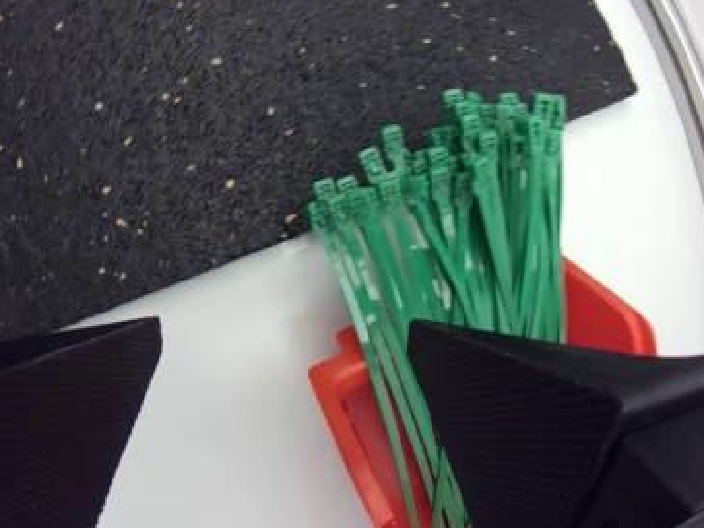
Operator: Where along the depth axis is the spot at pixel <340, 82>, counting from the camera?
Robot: 24.0 cm
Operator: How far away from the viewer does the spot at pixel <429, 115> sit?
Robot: 25.3 cm
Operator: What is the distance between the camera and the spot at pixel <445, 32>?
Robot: 25.4 cm
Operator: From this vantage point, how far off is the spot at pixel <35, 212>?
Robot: 20.4 cm
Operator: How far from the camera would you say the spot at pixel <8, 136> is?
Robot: 19.6 cm
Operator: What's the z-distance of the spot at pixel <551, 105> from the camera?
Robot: 18.8 cm
